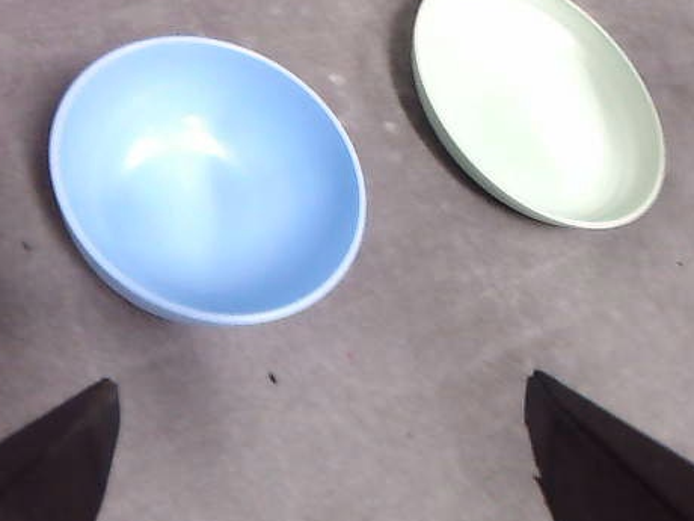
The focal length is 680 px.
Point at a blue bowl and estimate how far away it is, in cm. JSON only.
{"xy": [208, 180], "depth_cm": 34.3}
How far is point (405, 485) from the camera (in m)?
0.328
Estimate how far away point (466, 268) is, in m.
0.399
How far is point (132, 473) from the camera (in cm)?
28.1
